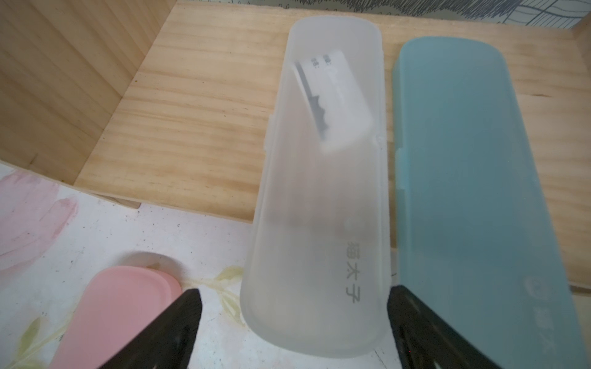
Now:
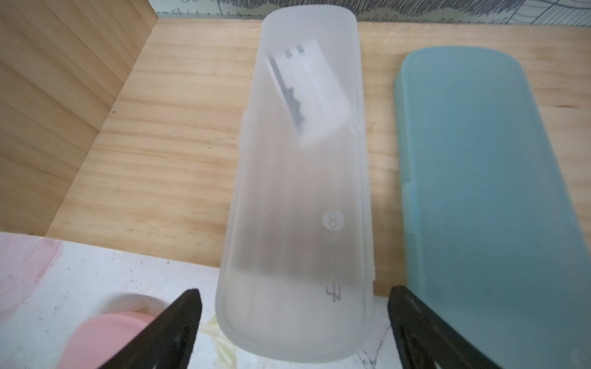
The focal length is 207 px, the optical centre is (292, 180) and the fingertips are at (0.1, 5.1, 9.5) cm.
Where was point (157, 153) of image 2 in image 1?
[176, 119]
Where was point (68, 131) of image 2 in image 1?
[97, 93]
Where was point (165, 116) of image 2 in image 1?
[183, 86]
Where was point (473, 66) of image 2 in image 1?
[462, 55]
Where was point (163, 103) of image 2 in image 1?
[182, 75]
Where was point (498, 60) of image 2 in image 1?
[484, 51]
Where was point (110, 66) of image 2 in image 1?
[134, 39]
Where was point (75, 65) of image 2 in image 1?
[106, 33]
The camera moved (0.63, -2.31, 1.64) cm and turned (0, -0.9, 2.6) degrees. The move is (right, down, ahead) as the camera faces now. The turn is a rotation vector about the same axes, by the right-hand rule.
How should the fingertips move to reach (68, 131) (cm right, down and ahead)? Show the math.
In image 1: (97, 93)
Lens distortion: small
With the camera's turn undone = (97, 93) rotated by (0, 0.9, -2.6) degrees = (99, 103)
Shift in x = 99 - 68 = 31 px
Pixels from centre = 99 - 292 = -193 px
Depth = (focal length × move right - pixels from centre × move ahead) / shift = (207 × 0.63 - (-193) × 1.64) / 31 = (130.41 - (-316.52)) / 31 = 446.93 / 31 = 14.4 cm
Right of the camera ≈ -15.6 cm
Down from the camera ≈ -3.2 cm
From the fingertips = (right, down, depth) - fingertips = (-15.6, -3.2, 14.4) - (0.1, 5.1, 9.5) = (-15.7, -8.3, 4.9) cm
Between the fingers? no
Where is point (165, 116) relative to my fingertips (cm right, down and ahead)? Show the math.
In image 1: (183, 86)
Lens distortion: small, but non-square pixels can throw off triangulation
Depth ≈ 16.1 cm
Right of the camera ≈ -9.9 cm
Down from the camera ≈ -4.7 cm
From the fingertips = (right, down, depth) - fingertips = (-9.9, -4.7, 16.1) - (0.1, 5.1, 9.5) = (-10.0, -9.8, 6.6) cm
Between the fingers? no
